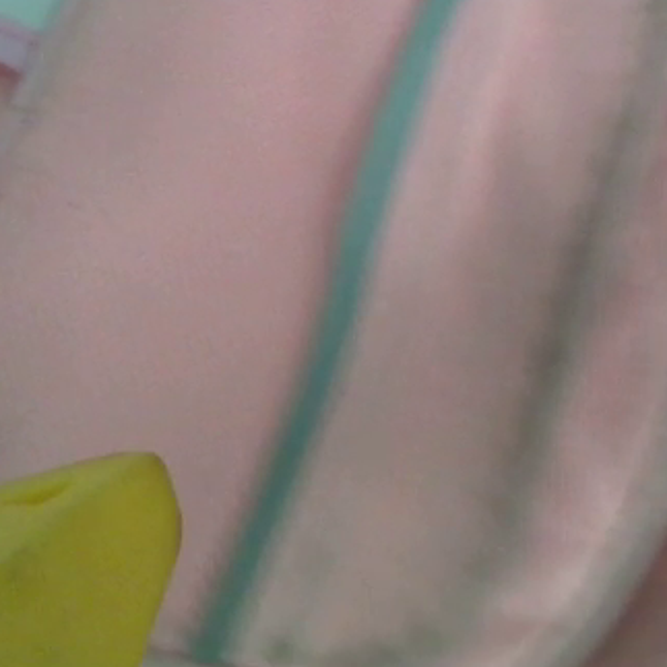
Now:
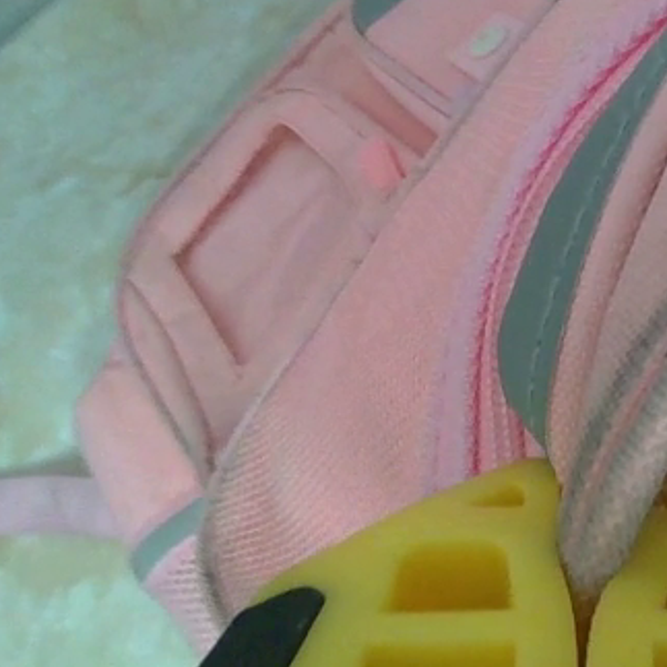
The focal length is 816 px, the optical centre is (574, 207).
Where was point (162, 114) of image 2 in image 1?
out of view
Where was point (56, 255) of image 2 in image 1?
out of view
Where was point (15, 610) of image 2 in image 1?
out of view
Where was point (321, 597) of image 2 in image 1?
on the gripper
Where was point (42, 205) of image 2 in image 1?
out of view
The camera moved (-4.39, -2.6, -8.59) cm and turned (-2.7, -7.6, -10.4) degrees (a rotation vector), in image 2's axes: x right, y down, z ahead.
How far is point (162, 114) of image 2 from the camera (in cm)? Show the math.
Same point in image 1: out of view, so can't triangulate
Depth by eye ≈ 40.1 cm
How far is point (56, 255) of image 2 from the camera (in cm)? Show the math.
Same point in image 1: out of view, so can't triangulate
Depth by eye ≈ 39.2 cm
